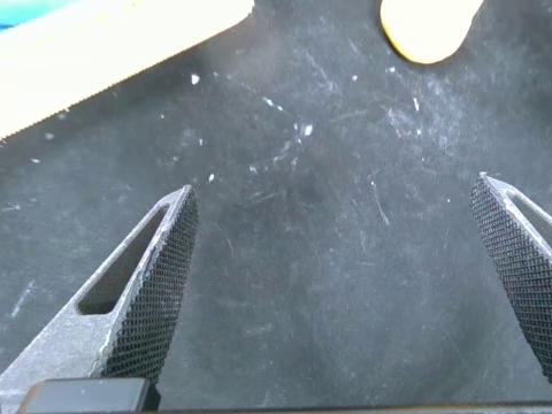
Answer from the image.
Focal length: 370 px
The spot at pixel (507, 148) is how far from the camera?

11.8 in.

From the camera, how far is the spot at pixel (424, 231)?

Maybe 10.5 in.

How far back from the lens is the spot at pixel (232, 298)?

Close to 9.3 in.

In this picture, how far from the camera is the spot at pixel (46, 305)?

I'd say 8.7 in.

Does the gap between the lens and the spot at pixel (435, 334) exceed 5.1 in? Reply YES or NO.

YES.

Which is farther out, the spot at pixel (104, 328) or the spot at pixel (74, 99)?

It would be the spot at pixel (74, 99).

The spot at pixel (435, 334) is how far from the spot at pixel (46, 305)?

Best guess: 9.6 in.

